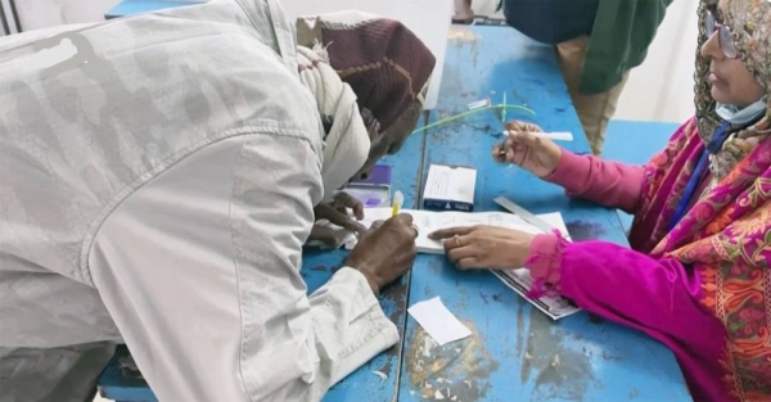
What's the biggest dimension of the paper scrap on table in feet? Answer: approximately 0.3 feet
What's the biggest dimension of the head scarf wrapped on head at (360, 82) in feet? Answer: approximately 0.9 feet
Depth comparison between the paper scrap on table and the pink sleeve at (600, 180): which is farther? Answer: the pink sleeve
